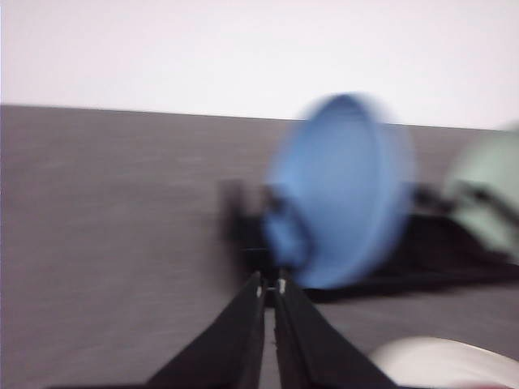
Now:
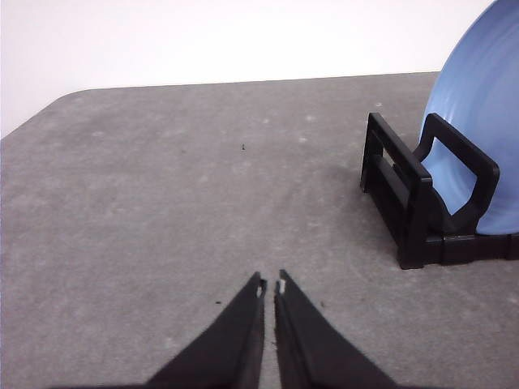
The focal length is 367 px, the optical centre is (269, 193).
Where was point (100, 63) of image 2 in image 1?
out of view
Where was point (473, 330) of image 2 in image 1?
hidden
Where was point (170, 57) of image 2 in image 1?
[50, 79]
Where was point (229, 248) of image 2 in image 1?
[96, 296]
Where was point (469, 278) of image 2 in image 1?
hidden
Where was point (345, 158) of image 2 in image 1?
[214, 202]
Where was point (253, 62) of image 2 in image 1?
[139, 92]
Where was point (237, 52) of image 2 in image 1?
[122, 81]
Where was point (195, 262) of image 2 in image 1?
[60, 311]
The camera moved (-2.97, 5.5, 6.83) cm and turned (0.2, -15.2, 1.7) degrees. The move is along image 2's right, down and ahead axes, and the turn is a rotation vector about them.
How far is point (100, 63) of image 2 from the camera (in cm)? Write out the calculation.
In image 1: out of view, so can't triangulate
Depth: about 68.3 cm
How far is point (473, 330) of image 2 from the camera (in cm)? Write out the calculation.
In image 1: hidden, so can't triangulate
Depth: about 23.4 cm
